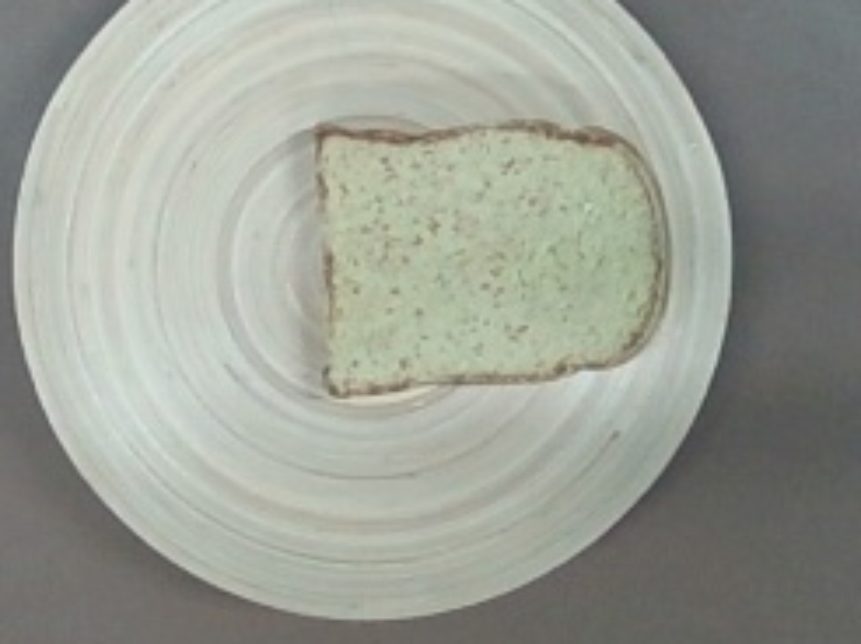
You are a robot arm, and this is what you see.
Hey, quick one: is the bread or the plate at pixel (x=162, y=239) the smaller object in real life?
bread
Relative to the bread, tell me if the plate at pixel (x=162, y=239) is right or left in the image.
left
